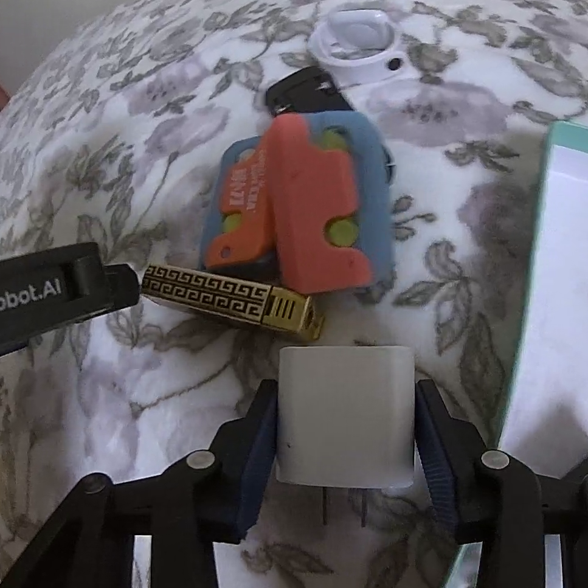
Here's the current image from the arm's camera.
Input: Tell me how far into the scene the white charger block sits, measured from the camera.
A: 10.4 centimeters B: 17.9 centimeters C: 30.9 centimeters
Output: A
Input: how wide would u say the white charger block is
A: 4.0 centimeters B: 6.9 centimeters
Output: A
